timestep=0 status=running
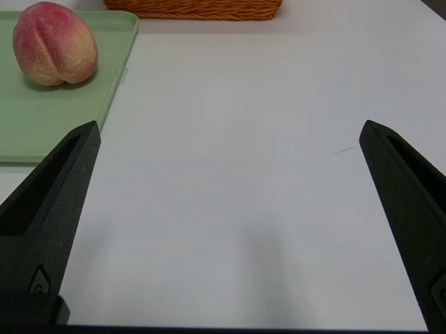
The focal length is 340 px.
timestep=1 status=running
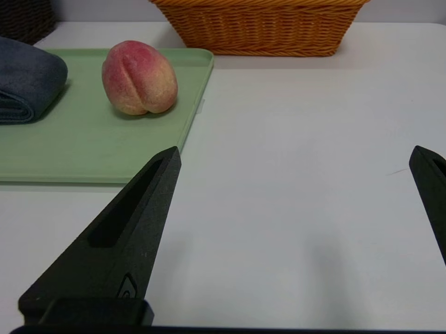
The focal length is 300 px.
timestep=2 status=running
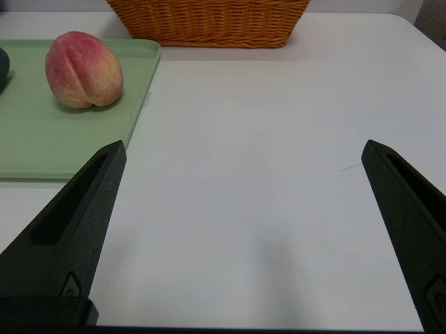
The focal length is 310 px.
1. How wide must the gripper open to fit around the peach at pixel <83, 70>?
7.0 centimeters.
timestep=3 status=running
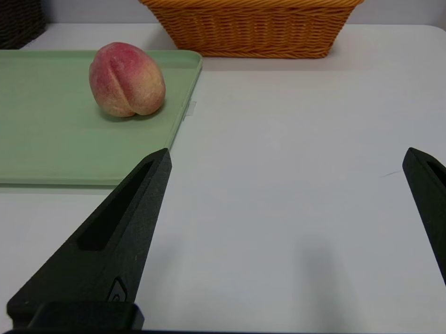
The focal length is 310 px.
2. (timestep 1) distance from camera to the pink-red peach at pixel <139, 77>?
28.7 centimeters.
